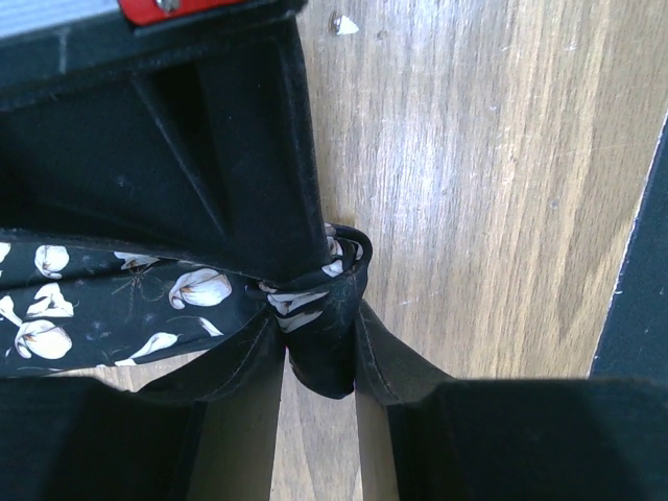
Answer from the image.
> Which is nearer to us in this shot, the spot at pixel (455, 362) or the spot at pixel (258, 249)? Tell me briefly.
The spot at pixel (258, 249) is closer.
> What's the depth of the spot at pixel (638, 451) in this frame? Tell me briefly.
Its depth is about 3.0 centimeters.
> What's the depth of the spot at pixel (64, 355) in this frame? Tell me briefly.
It's about 14.0 centimeters away.
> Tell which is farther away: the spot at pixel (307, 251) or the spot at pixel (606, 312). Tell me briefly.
Farther: the spot at pixel (606, 312)
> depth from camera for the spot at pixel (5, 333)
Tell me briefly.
I'd estimate 13.7 centimeters.
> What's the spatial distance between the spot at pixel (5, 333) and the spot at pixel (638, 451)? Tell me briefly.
About 17.3 centimeters apart.
